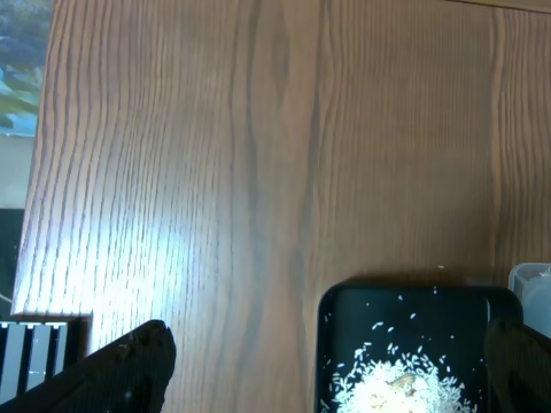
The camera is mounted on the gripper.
1. How far apart are the fingertips and the black tray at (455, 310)? Answer in mm. Reply in plain English.
That's about 312 mm.
